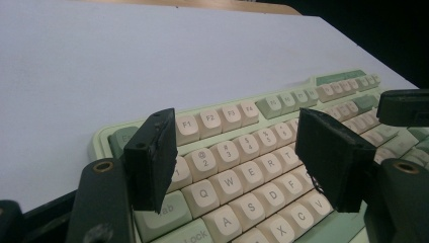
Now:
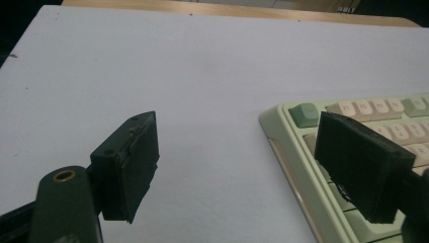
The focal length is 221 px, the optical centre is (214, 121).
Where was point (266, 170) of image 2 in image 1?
hidden
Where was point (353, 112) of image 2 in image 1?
[196, 128]
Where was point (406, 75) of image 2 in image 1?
[280, 65]
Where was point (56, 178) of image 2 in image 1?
on the gripper
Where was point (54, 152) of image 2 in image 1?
out of view
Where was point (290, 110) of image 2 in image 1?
[110, 138]
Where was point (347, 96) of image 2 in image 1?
[217, 96]
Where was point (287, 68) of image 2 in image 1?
[149, 67]
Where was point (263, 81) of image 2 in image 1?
[109, 89]
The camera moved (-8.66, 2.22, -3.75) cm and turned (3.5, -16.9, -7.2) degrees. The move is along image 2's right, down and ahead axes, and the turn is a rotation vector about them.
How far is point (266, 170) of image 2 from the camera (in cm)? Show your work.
Match in image 1: hidden, so can't triangulate
Depth: about 17.6 cm
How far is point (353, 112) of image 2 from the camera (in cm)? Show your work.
Match in image 1: (196, 128)
Lens distortion: small
With the camera's turn undone = (196, 128) rotated by (-3.5, 16.9, 7.2) degrees = (260, 144)
Shift in x = 260 - 353 = -93 px
Pixels from centre = 260 - 214 = 46 px
Depth = (focal length * move right - pixels from centre * move ahead) / shift = (221 * (-8.66) - 46 * (-3.75)) / (-93) = (-1913.86 - (-172.5)) / (-93) = -1741.36 / (-93) = 18.7 cm
